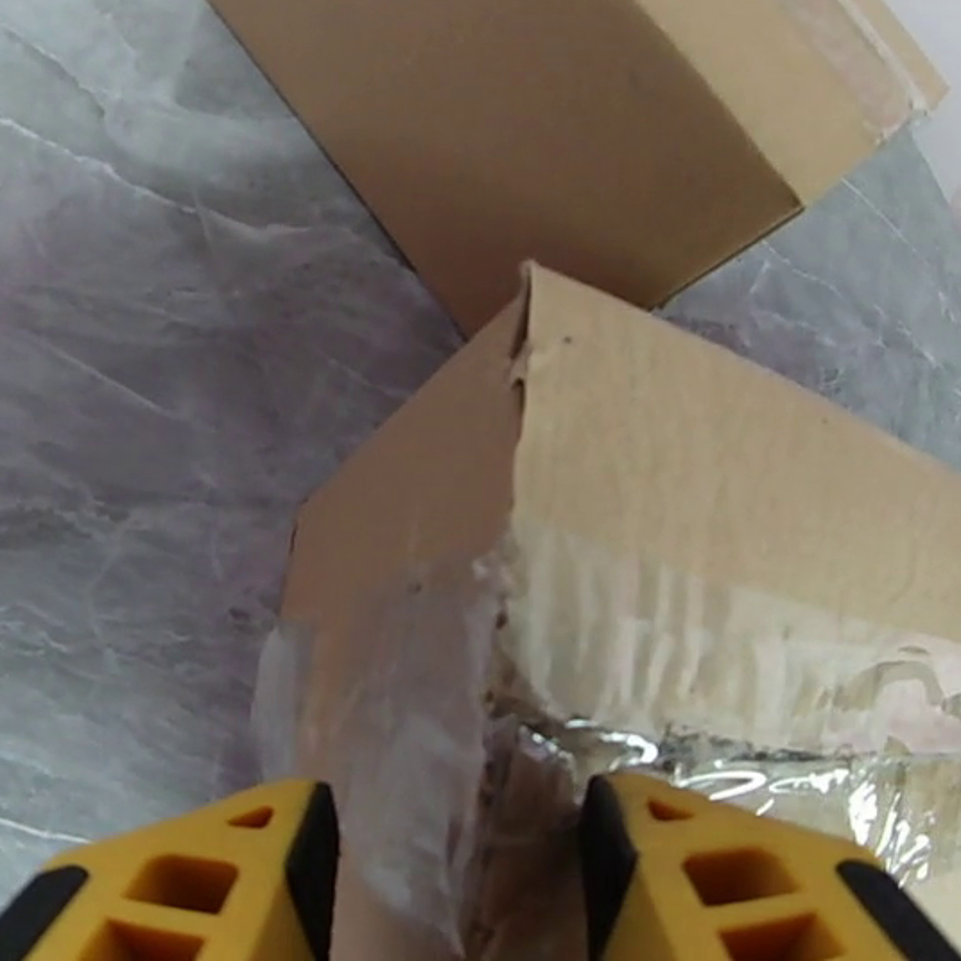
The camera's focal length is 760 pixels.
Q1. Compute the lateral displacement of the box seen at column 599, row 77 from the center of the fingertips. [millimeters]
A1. 30mm right

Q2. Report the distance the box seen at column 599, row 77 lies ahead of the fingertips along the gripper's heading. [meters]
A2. 0.128m

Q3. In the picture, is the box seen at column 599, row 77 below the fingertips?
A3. no

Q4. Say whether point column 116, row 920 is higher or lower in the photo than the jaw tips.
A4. lower

